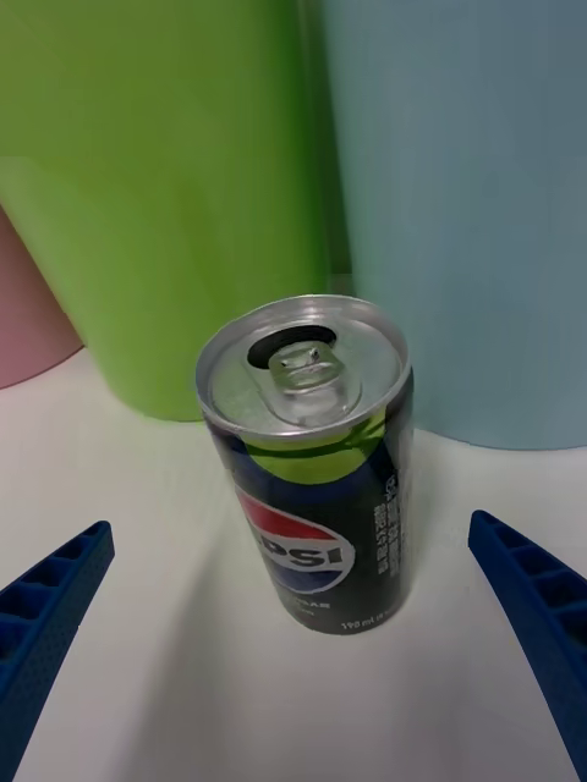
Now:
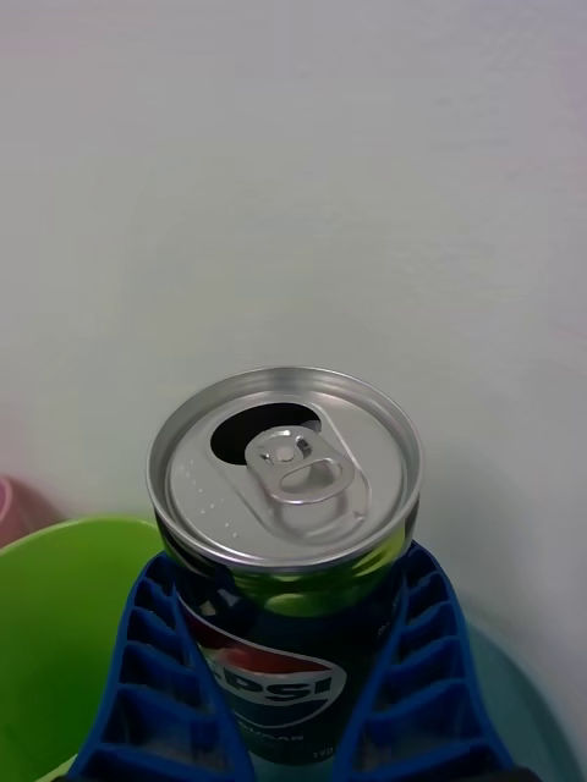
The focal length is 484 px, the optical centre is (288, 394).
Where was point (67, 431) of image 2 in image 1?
out of view
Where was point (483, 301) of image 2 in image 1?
out of view
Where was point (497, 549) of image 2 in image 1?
out of view
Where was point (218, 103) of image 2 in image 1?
out of view
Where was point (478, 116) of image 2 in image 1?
out of view
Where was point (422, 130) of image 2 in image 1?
out of view
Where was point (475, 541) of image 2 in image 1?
out of view
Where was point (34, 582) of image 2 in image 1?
out of view
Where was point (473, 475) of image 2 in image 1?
out of view
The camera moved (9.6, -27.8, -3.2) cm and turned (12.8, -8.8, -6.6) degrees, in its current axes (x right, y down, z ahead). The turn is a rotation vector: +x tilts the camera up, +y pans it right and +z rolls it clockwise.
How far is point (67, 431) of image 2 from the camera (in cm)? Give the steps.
In image 1: out of view, so can't triangulate
Depth by eye ≈ 32.2 cm
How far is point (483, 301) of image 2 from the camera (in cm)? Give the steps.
In image 1: out of view, so can't triangulate
Depth by eye ≈ 16.3 cm
